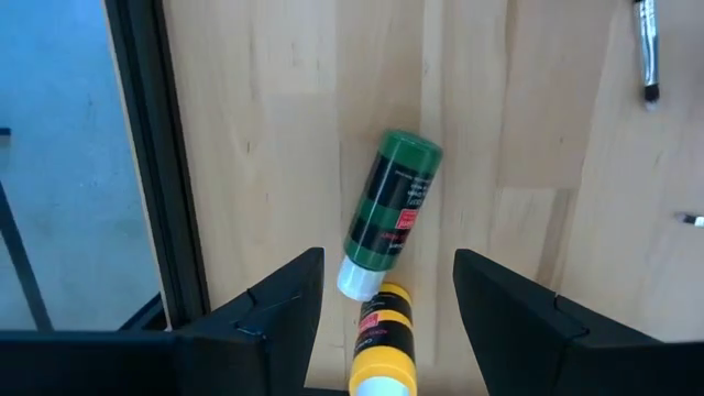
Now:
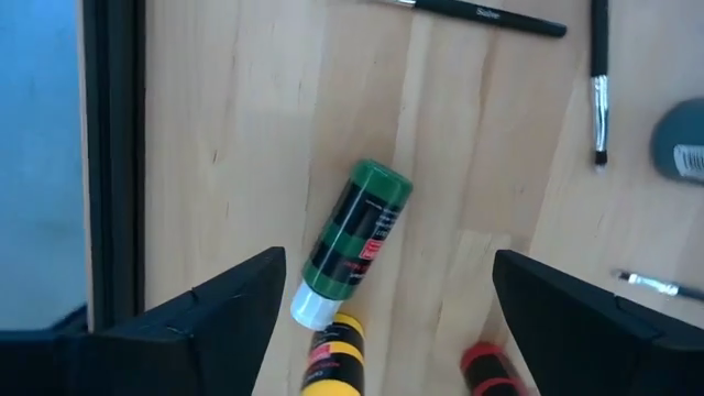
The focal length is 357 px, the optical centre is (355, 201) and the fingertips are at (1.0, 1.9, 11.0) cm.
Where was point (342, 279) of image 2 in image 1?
[382, 251]
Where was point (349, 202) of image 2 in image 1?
[379, 176]
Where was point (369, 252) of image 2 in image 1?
[404, 222]
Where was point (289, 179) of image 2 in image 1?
[321, 159]
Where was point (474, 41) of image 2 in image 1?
out of view
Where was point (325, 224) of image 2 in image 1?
[360, 198]
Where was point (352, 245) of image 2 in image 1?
[388, 217]
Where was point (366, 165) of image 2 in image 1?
[393, 136]
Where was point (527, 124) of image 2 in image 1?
[562, 68]
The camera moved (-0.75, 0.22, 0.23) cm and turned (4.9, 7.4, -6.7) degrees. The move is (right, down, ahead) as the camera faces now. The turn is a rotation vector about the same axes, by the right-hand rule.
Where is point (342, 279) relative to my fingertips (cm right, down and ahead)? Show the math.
In image 1: (382, 251)
Lens distortion: small
Corrected for the turn = (382, 251) rotated by (-4.9, -7.4, 6.7) degrees = (328, 283)
Parallax in x = 328 - 342 = -14 px
Pixels from centre = 328 - 355 = -27 px
Depth = (focal length * move right - pixels from centre * move ahead) / parallax = (357 * (-0.75) - (-27) * 0.23) / (-14) = (-267.75 - (-6.21)) / (-14) = -261.54 / (-14) = 18.7 cm
Right of the camera = (x - centre x) * depth / focal length = (342 - 355) * 18.7 / 357 = -0.7 cm
Down from the camera = (y - centre y) * depth / focal length = (279 - 201) * 18.7 / 357 = 4.1 cm
From the fingertips = (right, down, depth) - fingertips = (-0.7, 4.1, 18.7) - (1.0, 1.9, 11.0) = (-1.7, 2.2, 7.7) cm
Would closing now pinch that exact spot? no
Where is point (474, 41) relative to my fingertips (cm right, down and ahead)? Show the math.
In image 1: out of view, so can't triangulate
Depth ~ 19.5 cm
Right of the camera = (x - centre x) * depth / focal length = (474 - 355) * 19.5 / 357 = 6.5 cm
Down from the camera = (y - centre y) * depth / focal length = (41 - 201) * 19.5 / 357 = -8.7 cm
From the fingertips = (right, down, depth) - fingertips = (6.5, -8.7, 19.5) - (1.0, 1.9, 11.0) = (5.5, -10.6, 8.5) cm
Would closing now pinch that exact spot? no
